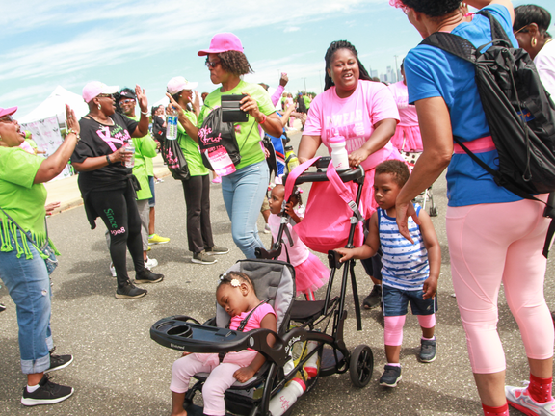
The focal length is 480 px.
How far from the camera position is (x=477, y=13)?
2.09m

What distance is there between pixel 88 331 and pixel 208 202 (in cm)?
233

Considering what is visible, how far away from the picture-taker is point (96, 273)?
5.86 metres

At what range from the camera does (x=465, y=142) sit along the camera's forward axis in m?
2.00

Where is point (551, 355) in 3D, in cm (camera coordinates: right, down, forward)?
(130, 70, 231)

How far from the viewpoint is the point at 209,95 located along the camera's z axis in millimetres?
4336

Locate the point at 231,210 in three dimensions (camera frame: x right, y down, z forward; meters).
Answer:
(-0.40, 0.02, 4.18)

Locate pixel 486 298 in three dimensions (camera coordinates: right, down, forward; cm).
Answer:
(91, 39, 211)

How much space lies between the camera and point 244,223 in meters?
3.97

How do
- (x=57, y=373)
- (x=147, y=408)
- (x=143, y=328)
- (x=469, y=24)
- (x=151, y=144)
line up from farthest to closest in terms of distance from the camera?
(x=151, y=144)
(x=143, y=328)
(x=57, y=373)
(x=147, y=408)
(x=469, y=24)

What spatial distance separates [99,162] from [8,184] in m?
1.25

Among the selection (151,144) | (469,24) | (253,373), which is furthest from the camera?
(151,144)

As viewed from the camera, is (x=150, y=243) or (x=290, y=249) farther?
(x=150, y=243)

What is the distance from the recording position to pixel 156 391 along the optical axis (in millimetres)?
3061

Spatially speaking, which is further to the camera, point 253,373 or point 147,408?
point 147,408

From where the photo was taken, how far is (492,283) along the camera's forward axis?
6.86ft

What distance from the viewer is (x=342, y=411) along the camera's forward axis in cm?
267

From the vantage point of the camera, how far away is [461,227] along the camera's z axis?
206cm

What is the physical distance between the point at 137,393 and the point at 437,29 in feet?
8.95

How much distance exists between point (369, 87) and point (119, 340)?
2.82 metres

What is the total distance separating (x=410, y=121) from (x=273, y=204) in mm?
3421

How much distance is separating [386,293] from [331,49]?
1773mm

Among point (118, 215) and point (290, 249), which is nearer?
point (290, 249)
